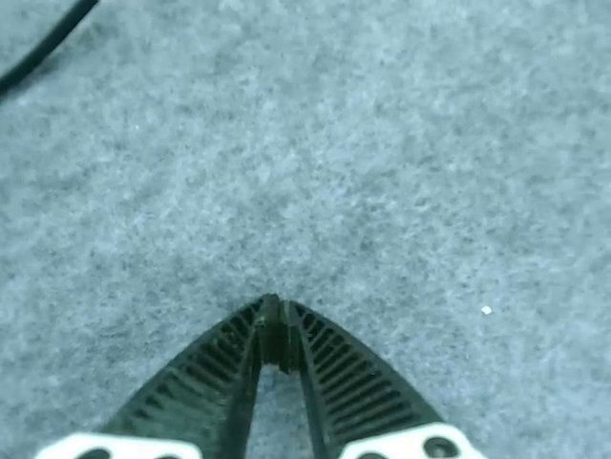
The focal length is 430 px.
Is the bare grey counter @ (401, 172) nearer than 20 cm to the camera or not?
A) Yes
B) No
A)
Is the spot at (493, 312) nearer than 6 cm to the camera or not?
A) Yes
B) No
B)
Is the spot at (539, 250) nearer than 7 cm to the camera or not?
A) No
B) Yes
A)
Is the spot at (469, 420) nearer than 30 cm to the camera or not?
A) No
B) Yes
B)
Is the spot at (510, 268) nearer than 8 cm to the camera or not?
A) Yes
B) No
B)
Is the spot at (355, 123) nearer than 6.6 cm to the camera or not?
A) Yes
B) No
B)
